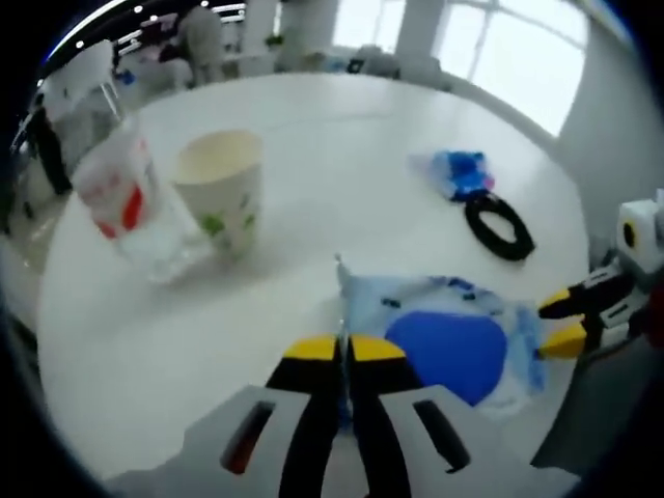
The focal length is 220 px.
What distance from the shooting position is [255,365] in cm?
11.2

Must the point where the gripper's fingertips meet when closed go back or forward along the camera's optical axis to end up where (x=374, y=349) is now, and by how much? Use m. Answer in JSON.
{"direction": "back", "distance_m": 0.033}

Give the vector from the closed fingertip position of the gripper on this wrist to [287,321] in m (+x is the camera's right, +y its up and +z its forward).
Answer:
(-0.032, 0.001, 0.010)

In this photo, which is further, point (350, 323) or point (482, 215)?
point (482, 215)

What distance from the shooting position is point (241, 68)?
5.819 feet

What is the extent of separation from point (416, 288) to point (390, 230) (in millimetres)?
70

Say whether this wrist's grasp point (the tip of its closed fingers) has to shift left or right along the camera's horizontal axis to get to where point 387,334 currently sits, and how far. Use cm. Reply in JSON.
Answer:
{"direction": "right", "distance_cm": 3.0}

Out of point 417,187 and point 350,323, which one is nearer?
point 350,323

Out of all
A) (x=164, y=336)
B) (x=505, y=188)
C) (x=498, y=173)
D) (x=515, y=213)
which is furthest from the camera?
(x=498, y=173)

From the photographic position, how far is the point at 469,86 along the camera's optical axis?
5.342 feet

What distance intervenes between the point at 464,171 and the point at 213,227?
1.046 feet

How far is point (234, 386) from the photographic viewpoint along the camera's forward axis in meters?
0.101

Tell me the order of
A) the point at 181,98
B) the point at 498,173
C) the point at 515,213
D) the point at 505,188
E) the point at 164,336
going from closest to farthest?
the point at 164,336 < the point at 515,213 < the point at 505,188 < the point at 498,173 < the point at 181,98

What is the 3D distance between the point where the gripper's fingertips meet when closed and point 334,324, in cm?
1.4

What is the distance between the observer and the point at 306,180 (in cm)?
22.9

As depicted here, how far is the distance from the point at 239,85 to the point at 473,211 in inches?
29.82

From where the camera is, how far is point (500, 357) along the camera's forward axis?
118mm

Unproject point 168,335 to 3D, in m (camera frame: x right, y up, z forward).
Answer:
(-0.118, -0.063, 0.108)

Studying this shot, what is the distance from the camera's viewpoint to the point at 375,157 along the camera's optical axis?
0.286m

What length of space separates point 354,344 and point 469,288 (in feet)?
0.384

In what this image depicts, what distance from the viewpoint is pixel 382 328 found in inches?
4.88

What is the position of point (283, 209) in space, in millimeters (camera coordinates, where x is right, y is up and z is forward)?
(-52, 32, 196)

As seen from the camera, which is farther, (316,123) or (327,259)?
(316,123)

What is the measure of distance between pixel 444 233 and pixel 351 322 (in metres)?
0.144

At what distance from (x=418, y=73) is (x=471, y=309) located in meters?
1.555

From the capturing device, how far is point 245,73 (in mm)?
1831

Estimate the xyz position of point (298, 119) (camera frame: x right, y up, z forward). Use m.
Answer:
(-0.075, 0.220, 0.342)
